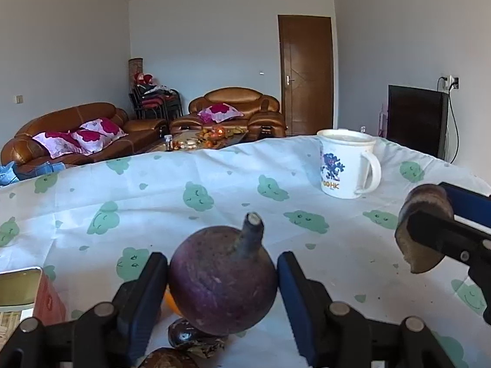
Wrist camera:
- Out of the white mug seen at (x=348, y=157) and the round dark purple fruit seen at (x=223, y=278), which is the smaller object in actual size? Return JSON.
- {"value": "round dark purple fruit"}
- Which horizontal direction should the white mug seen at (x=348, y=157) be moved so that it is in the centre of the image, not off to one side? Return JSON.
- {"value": "left"}
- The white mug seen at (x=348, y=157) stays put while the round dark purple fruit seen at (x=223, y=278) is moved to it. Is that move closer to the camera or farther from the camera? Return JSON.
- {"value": "farther"}
